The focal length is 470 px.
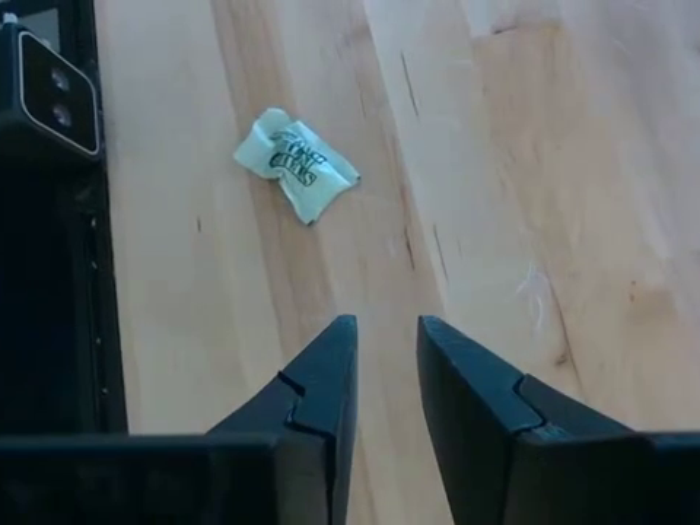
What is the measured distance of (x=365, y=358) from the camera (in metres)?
0.20

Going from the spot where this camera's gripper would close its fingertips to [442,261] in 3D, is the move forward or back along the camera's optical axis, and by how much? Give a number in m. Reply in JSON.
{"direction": "forward", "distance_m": 0.092}

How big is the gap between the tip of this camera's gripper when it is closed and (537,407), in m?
0.05

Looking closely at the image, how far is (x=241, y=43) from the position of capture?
23.8cm

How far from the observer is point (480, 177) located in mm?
208

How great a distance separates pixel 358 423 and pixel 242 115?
0.494 feet

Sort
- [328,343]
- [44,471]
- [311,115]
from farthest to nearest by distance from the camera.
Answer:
[311,115]
[328,343]
[44,471]

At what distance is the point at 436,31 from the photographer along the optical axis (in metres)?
0.23

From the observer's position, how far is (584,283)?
193 mm

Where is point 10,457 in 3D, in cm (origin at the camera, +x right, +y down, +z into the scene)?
(-2.5, 1.4, 3.5)

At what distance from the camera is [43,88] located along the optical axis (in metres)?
0.19

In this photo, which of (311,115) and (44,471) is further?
(311,115)

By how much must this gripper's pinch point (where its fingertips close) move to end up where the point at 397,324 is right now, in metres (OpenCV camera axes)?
(0.009, 0.007, 0.088)

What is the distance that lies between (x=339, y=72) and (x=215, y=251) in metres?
0.10

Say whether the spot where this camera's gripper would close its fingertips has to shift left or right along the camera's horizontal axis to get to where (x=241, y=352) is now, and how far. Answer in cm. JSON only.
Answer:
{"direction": "left", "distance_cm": 5.7}

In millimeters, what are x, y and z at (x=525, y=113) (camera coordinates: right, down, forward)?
(79, -67, 213)

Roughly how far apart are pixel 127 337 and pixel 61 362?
0.104 ft

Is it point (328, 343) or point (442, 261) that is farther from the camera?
point (442, 261)

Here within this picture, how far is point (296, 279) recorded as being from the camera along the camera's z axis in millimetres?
207

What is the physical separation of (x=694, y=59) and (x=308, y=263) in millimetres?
195

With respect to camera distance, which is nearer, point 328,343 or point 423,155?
point 328,343

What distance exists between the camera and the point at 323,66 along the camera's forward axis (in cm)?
23.0

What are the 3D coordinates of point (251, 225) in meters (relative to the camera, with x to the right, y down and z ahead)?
(-0.044, -0.017, 0.215)

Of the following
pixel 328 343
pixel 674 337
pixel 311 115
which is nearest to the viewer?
pixel 328 343

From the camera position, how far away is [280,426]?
0.06 meters

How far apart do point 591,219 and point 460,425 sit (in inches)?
6.10

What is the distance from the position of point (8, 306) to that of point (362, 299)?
16.5cm
